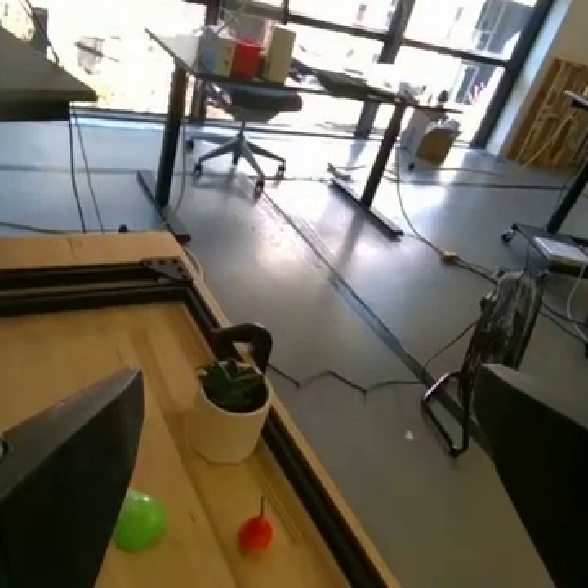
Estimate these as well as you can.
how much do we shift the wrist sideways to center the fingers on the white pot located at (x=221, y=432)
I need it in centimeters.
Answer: left by 5.8
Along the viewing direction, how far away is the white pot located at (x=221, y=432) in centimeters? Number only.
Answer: 51.1
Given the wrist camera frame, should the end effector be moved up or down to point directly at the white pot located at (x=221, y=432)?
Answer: down
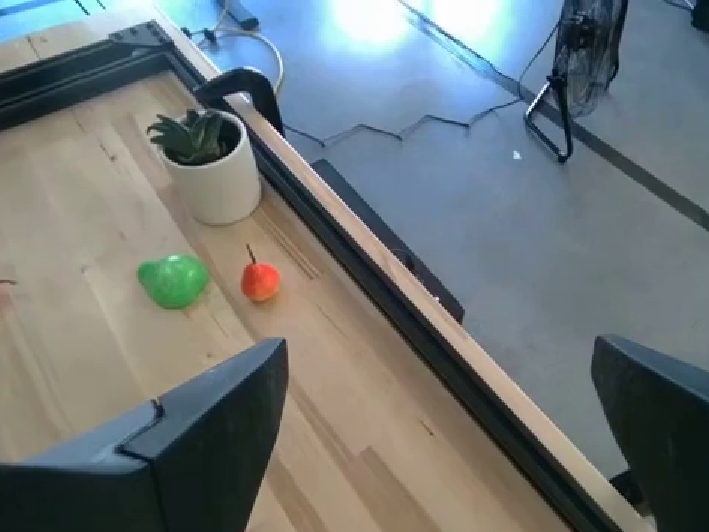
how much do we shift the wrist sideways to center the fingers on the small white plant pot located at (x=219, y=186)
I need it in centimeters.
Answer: left by 17.1
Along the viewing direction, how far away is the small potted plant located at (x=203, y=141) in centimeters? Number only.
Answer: 41.4
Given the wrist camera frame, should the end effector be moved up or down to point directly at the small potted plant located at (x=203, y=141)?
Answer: up
